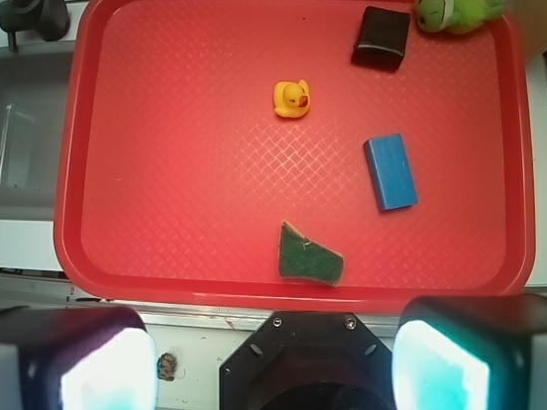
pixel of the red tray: [66, 215]
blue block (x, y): [390, 172]
